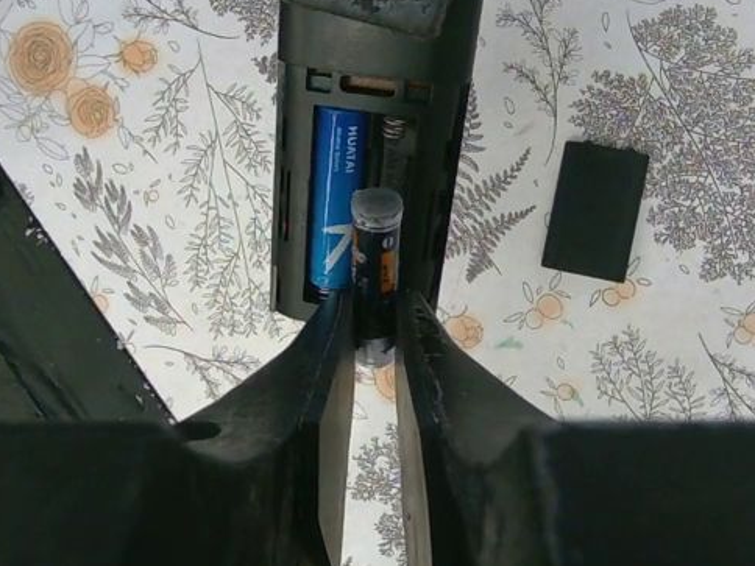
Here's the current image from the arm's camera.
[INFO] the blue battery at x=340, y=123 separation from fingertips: 1.6in.
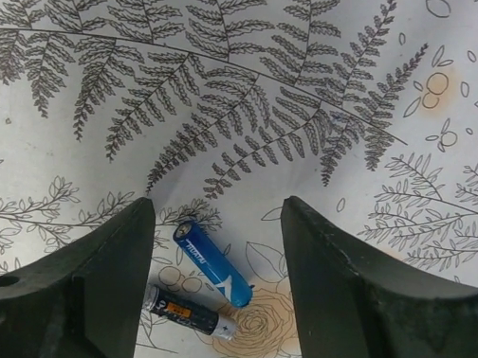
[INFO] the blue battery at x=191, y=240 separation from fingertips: 0.7in.
